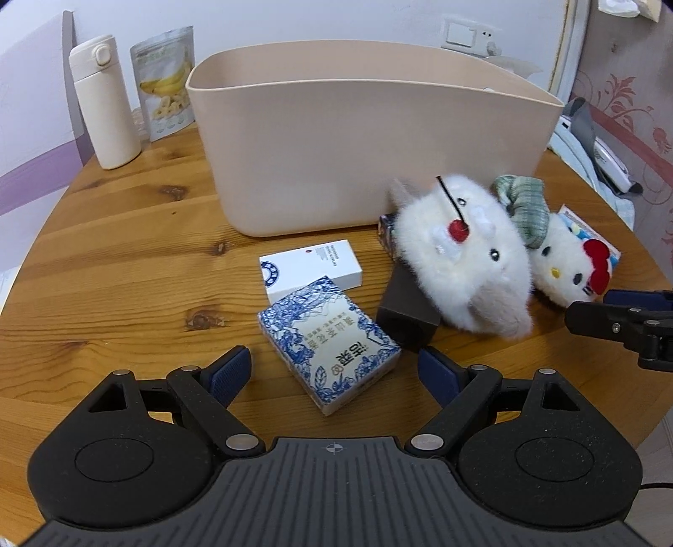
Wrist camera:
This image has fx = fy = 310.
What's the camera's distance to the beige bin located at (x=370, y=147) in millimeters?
174 millimeters
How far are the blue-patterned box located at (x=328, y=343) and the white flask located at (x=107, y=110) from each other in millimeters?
372 millimeters
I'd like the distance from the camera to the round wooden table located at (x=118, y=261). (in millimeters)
217 millimeters
